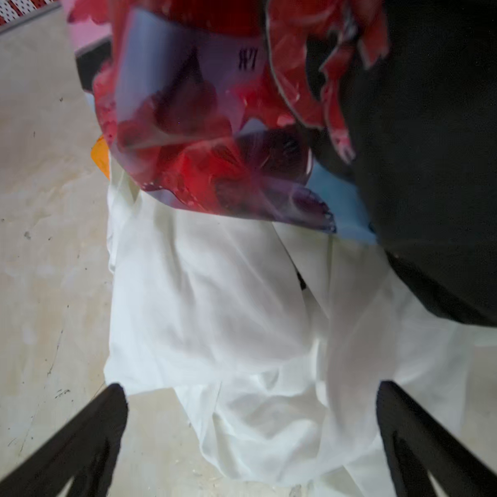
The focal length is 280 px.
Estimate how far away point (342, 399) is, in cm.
12.9
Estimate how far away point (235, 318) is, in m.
0.164
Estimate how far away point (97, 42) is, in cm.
10.9
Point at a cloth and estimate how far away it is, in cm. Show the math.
Location: (275, 359)
Opposite edges: (112, 301), (462, 411)
Size in the image = √((462 - 112)² + (411 - 301)²) = 367 px
True size ≈ 20.7 cm
Distance = focal length × true size / size in the image = 280 × 20.7 / 367 = 15.8 cm
